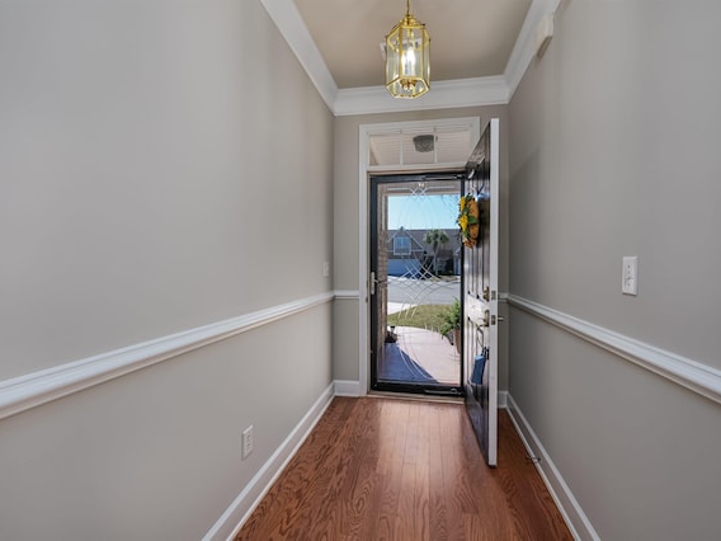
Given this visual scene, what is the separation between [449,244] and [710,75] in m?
2.34

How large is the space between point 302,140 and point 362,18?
0.82 metres

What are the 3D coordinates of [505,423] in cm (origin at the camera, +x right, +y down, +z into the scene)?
(110, 116, 267)

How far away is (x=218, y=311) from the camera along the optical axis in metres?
1.45

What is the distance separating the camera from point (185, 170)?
126 centimetres

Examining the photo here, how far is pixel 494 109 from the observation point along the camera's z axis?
297cm

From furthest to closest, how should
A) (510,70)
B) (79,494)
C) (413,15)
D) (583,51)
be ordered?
1. (510,70)
2. (413,15)
3. (583,51)
4. (79,494)

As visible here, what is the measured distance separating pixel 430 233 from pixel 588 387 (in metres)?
1.93

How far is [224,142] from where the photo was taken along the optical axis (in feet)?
4.87

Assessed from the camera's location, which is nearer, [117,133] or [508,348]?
[117,133]

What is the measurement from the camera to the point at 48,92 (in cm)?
79

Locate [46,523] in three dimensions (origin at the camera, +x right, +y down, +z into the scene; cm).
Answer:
(-72, 58, 80)

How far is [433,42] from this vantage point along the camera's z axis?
8.01ft

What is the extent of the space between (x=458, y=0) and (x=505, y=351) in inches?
99.2

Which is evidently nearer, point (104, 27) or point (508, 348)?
point (104, 27)

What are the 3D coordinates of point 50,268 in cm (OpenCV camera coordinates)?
(-71, 0, 80)

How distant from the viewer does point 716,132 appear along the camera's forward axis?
828 millimetres

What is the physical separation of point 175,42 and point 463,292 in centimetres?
270

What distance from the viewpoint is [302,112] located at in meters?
2.42

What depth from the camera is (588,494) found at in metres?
1.47

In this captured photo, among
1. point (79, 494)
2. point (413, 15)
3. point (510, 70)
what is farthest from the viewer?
point (510, 70)

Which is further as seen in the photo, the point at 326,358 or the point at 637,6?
the point at 326,358

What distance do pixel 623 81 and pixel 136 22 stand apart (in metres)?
1.58
